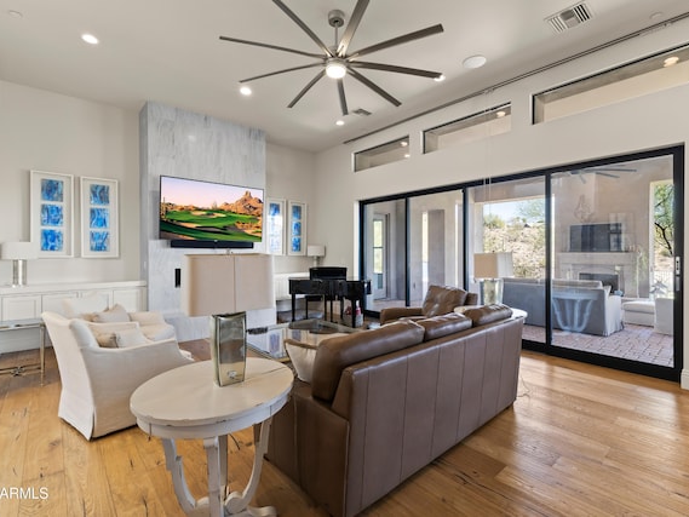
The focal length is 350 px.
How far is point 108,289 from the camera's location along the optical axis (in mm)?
4912

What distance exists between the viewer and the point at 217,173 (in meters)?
5.72

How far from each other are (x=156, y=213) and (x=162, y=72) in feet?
6.39

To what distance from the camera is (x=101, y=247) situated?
16.9 feet

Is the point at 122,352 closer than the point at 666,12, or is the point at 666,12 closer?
the point at 122,352

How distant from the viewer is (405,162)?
5.79 metres

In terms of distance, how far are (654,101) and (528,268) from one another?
7.06 feet

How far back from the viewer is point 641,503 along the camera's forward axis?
1.80 meters

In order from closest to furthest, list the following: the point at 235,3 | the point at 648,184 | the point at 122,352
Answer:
the point at 122,352 < the point at 235,3 < the point at 648,184

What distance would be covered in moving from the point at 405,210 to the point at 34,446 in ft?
17.7

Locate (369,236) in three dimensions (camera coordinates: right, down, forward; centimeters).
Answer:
(50, -43, 685)

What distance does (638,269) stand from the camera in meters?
3.71

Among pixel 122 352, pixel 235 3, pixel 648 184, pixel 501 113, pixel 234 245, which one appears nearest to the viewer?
pixel 122 352

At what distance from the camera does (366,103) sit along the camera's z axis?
5.05 meters

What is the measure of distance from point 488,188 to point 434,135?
4.24 ft

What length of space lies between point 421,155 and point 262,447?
4.92 metres

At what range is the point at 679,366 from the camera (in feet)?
11.0

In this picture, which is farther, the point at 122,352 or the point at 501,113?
the point at 501,113

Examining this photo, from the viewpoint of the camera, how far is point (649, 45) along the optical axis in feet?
11.2

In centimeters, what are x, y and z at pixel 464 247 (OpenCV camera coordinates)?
(180, -16, 520)

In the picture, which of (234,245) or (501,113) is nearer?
(501,113)

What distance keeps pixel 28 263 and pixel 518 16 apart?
641 cm

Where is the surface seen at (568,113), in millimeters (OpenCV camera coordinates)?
(2639, -1710, 4066)
